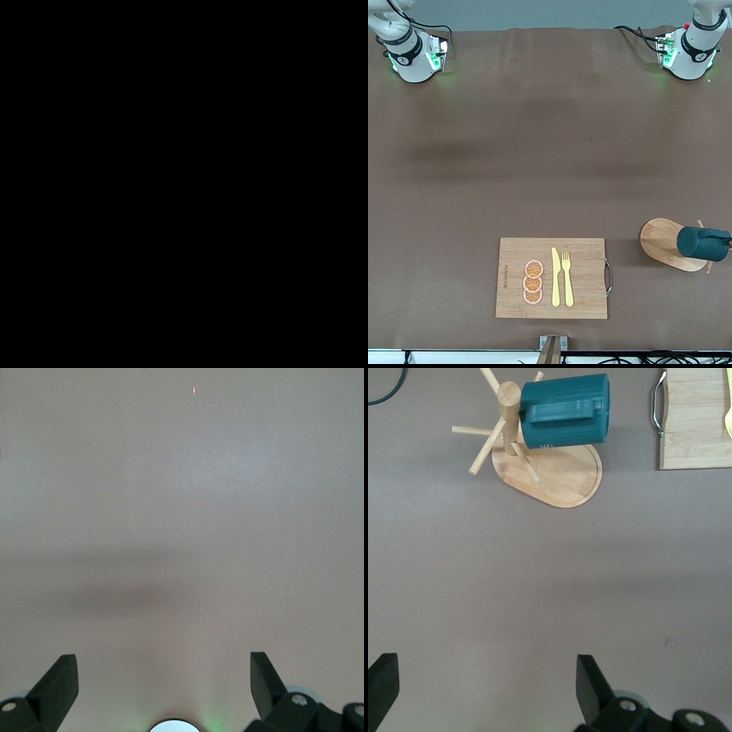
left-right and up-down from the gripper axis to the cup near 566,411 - right: 75 mm, up: 207 mm
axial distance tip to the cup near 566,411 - 181 mm
